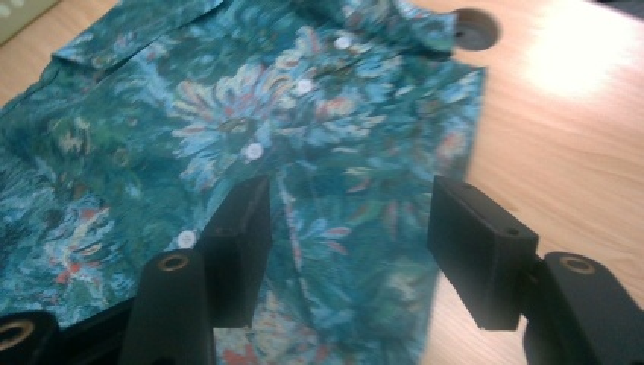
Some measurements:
Prompt: please estimate depth for the button placket seen at (254,151)
Measure in m.
Response: 0.254

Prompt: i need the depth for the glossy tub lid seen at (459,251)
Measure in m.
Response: No glossy tub lid visible

Prompt: Can you estimate how far the spot at (286,40) is from the spot at (243,58)? Measure in m.
Response: 0.041

